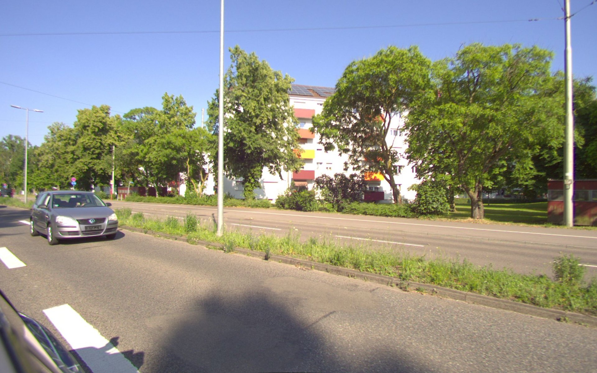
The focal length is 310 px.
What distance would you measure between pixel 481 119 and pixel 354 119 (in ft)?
26.9

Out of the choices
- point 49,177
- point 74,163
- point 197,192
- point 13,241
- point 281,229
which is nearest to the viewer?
point 13,241

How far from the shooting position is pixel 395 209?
18.2 meters

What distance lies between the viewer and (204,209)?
22758 millimetres

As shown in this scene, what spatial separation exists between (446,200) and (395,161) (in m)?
4.30

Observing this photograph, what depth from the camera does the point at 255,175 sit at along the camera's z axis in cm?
2678

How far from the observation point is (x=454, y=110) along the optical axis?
14.6 meters

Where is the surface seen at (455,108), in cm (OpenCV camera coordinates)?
(776, -357, 1491)

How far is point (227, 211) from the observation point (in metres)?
21.6

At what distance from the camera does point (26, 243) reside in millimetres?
8134

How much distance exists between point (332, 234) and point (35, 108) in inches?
1265

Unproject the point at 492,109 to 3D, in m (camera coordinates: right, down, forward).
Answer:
(8.72, -3.23, 13.60)

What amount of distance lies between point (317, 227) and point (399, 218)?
5.46 meters

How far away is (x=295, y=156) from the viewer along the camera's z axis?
92.8ft

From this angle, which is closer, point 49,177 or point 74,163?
point 74,163

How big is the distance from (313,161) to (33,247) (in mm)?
36131

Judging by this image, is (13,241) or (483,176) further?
(483,176)

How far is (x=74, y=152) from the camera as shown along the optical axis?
57069 millimetres

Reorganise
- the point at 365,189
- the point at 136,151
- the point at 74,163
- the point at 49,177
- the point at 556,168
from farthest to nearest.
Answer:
the point at 49,177, the point at 74,163, the point at 136,151, the point at 556,168, the point at 365,189

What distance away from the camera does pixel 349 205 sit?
72.7 feet

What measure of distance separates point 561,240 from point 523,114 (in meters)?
7.71

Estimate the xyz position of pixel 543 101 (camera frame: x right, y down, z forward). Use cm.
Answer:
(1015, -332, 1264)

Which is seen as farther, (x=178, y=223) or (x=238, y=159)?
(x=238, y=159)
